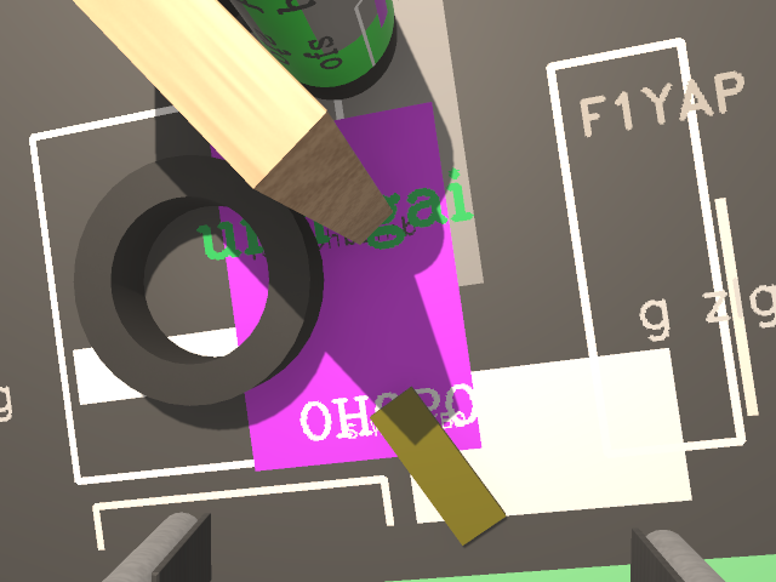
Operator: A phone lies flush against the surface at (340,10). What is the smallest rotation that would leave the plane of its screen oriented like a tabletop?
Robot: Approx. 90°
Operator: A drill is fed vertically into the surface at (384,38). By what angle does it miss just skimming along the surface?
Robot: Approx. 0°
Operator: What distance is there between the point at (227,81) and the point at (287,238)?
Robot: Approx. 11 centimetres
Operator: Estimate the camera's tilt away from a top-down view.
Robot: Approx. 7°
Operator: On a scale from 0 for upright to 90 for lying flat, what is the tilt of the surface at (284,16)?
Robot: Approx. 0°
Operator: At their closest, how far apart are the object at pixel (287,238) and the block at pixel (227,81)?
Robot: Approx. 1 centimetre
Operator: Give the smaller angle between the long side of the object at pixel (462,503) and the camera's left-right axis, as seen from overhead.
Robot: Approx. 53°
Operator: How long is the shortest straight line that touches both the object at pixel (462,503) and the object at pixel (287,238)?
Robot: Approx. 5 centimetres
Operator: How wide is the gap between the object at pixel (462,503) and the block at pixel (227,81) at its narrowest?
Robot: Approx. 7 centimetres
